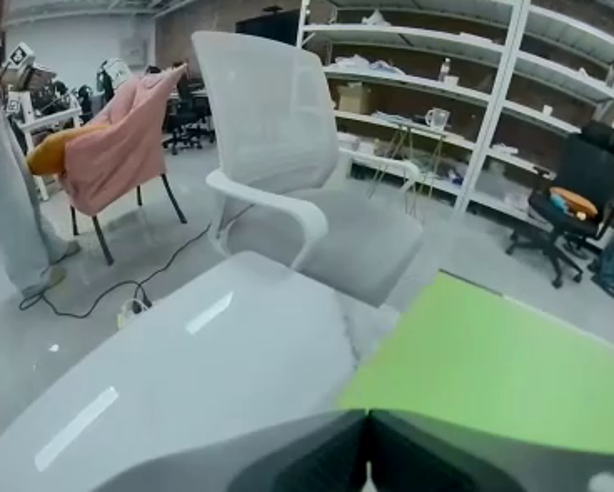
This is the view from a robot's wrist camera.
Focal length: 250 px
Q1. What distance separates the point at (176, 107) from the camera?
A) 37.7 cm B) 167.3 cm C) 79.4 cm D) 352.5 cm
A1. D) 352.5 cm

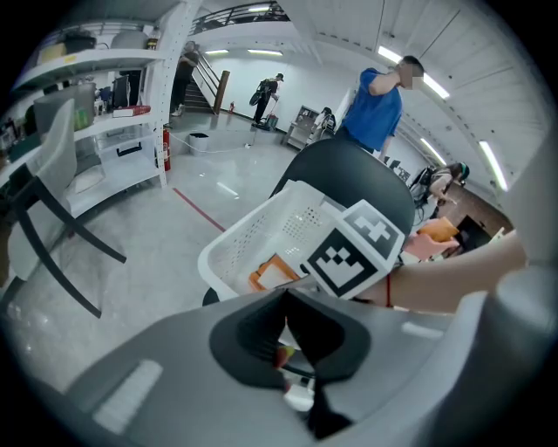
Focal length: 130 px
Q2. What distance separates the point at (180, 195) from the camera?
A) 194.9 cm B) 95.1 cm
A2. B) 95.1 cm

